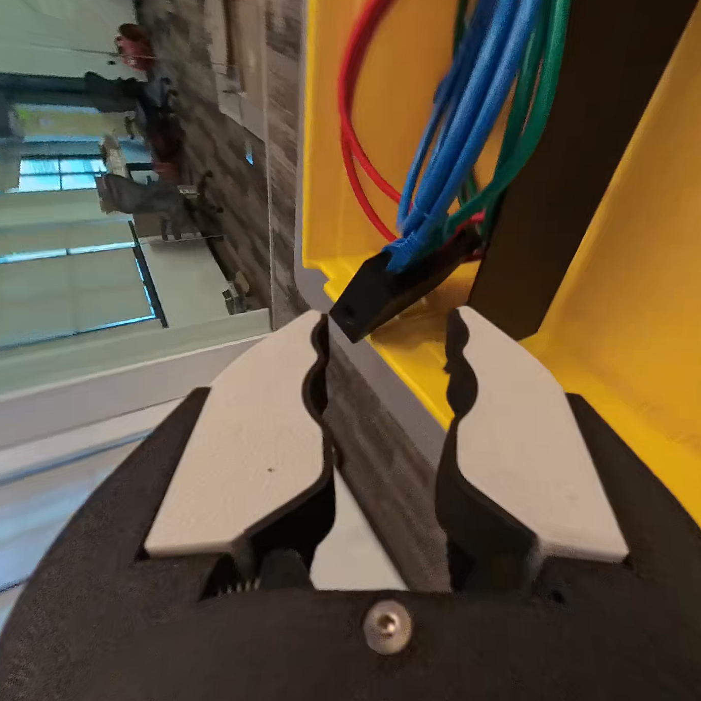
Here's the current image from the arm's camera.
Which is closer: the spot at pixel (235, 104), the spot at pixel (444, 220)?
The spot at pixel (444, 220).

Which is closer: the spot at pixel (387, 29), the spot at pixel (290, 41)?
The spot at pixel (387, 29).

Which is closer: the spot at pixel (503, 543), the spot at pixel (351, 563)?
The spot at pixel (503, 543).

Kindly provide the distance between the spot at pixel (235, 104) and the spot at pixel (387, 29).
130.8 inches.

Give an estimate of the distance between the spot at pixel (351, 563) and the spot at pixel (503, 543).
105.9 inches.

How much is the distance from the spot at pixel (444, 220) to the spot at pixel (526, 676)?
5.9 inches.

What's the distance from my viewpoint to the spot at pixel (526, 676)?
1.7 inches.

